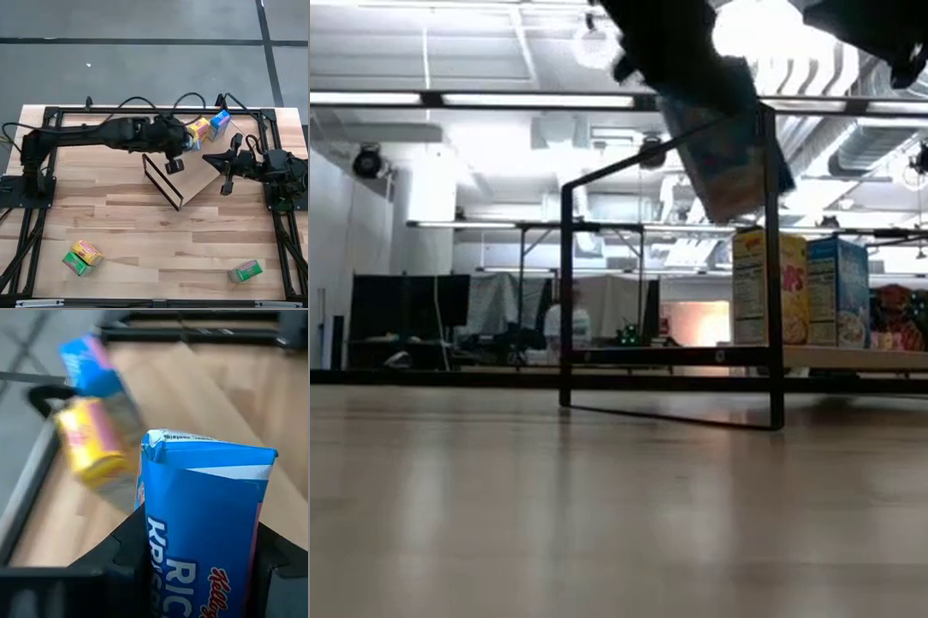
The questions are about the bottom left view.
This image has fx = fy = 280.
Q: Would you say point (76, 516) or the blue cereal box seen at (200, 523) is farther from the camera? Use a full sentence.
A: Between point (76, 516) and the blue cereal box seen at (200, 523), the more distant from the lens is point (76, 516).
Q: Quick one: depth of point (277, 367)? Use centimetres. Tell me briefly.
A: Point (277, 367) has a depth from the camera of 39.9 cm.
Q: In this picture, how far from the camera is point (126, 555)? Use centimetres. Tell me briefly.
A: Point (126, 555) appears at a camera distance of 6.3 cm.
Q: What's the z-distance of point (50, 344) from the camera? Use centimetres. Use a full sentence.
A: From where the picture was taken, point (50, 344) is about 178.7 cm away.
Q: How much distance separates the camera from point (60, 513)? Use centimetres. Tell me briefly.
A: The camera is separated from point (60, 513) by 39.0 cm.
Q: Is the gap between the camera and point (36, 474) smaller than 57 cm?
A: Yes
